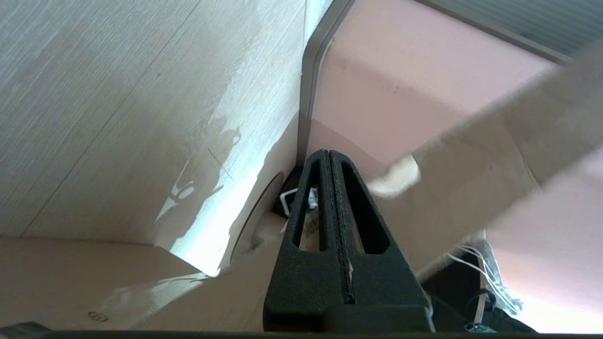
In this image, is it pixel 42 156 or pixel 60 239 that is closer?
pixel 42 156

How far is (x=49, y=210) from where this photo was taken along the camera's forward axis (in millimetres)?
261

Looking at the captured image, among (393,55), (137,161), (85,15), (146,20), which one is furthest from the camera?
(393,55)

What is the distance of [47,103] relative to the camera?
0.704 ft

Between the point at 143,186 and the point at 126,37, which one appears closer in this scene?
the point at 126,37

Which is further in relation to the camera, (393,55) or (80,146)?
(393,55)

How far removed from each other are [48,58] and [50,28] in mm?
19

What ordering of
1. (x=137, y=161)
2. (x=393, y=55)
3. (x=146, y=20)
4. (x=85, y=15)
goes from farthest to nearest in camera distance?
(x=393, y=55) → (x=137, y=161) → (x=146, y=20) → (x=85, y=15)

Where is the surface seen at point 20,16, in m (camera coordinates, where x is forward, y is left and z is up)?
(0.174, 0.157, 0.089)

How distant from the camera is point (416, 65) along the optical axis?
0.653 meters

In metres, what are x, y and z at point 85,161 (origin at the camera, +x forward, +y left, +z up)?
(0.275, 0.191, 0.011)

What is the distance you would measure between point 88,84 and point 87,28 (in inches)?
1.66

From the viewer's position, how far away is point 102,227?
34.0cm

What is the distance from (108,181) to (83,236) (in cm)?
6.5

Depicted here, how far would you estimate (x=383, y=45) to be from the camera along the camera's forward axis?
2.174 ft

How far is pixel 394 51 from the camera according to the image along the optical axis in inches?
25.99

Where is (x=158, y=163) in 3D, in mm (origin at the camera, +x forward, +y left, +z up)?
(383, 174, 13)

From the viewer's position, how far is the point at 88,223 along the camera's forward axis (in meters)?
0.316

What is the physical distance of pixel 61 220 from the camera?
279mm

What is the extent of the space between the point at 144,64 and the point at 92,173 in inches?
4.48

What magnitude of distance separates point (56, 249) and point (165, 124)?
0.164 metres

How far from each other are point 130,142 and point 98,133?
46 millimetres

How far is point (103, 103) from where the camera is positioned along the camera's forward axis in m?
0.265
